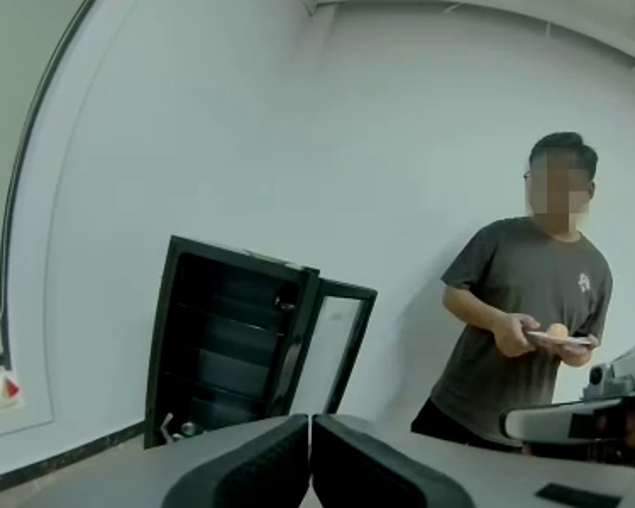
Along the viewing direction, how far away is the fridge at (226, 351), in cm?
From the lens, the fridge at (226, 351) is about 83.3 cm away.
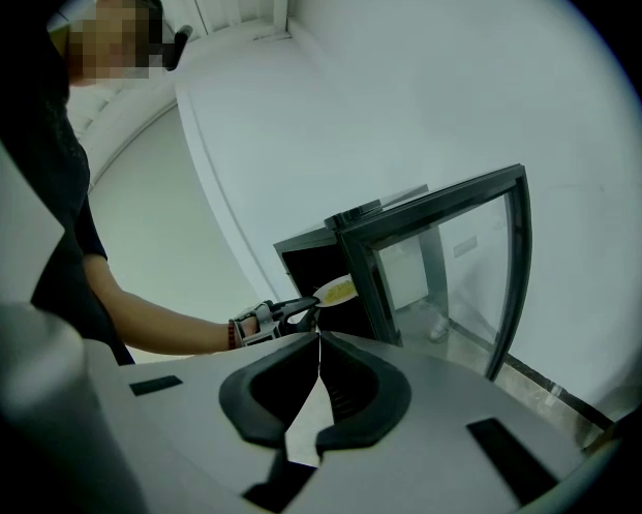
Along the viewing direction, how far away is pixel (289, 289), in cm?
From the lens, pixel (289, 289) is about 93.7 cm away.
